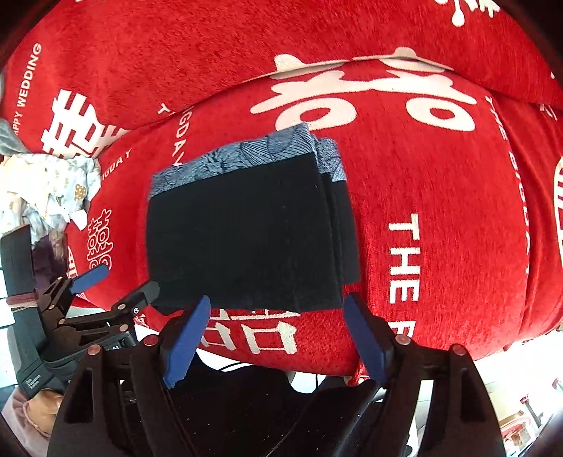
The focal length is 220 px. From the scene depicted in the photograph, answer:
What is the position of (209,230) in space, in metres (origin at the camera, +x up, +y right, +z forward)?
(0.009, -0.080, 0.247)

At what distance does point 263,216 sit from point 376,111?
22.3 centimetres

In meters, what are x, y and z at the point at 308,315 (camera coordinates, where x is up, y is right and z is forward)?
(-0.101, 0.041, 0.270)

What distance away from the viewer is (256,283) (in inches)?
8.66

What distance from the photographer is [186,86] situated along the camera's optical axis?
0.948 ft

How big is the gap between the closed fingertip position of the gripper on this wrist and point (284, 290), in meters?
0.079

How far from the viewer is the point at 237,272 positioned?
0.231 metres

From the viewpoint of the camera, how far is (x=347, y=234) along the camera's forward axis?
0.702ft

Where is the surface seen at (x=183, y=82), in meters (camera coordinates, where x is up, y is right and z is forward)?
(0.271, -0.164, 0.279)

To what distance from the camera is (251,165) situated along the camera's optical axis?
0.226m

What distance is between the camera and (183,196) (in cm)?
25.8

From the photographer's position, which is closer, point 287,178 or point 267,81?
point 287,178

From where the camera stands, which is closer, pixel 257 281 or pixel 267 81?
pixel 257 281

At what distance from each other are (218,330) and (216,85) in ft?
1.376

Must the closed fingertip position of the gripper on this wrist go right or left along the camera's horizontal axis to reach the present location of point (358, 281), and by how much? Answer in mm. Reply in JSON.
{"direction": "right", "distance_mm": 87}

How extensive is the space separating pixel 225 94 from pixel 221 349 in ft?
1.556

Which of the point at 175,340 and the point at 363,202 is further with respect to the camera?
the point at 363,202

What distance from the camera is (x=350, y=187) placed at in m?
0.253

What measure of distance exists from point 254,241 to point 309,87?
10.35 inches

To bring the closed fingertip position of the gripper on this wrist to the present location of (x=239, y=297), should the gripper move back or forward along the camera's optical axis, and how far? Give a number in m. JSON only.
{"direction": "forward", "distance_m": 0.095}

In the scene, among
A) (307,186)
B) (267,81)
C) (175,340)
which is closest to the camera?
(175,340)

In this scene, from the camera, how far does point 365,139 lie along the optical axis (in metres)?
0.249

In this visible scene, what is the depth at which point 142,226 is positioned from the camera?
1.337ft

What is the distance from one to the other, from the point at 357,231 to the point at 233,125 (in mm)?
262

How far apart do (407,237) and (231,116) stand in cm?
33.5

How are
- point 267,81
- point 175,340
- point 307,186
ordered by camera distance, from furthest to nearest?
1. point 267,81
2. point 307,186
3. point 175,340

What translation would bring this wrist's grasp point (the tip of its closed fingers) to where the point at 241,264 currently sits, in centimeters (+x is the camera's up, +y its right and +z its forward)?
(0.8, -3.9, 10.1)
